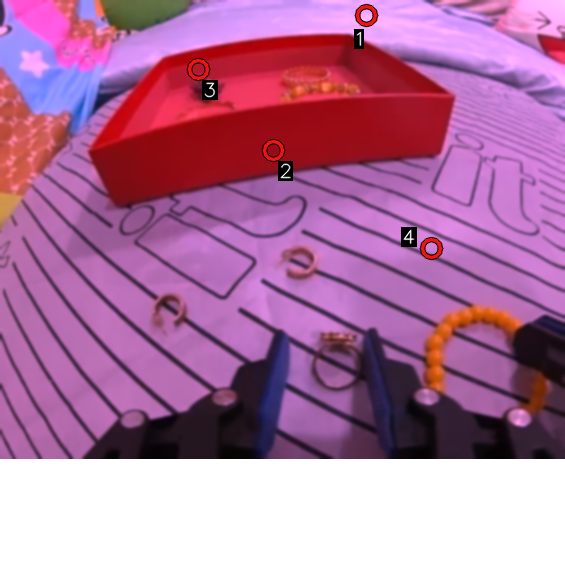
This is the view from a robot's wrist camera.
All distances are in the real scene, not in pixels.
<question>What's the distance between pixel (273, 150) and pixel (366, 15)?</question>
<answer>I'd say 60.7 cm.</answer>
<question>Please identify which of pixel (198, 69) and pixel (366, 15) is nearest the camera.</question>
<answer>I'd say pixel (198, 69).</answer>
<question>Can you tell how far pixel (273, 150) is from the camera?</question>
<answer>About 18.8 cm from the camera.</answer>
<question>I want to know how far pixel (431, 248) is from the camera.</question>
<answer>Roughly 15.2 cm.</answer>
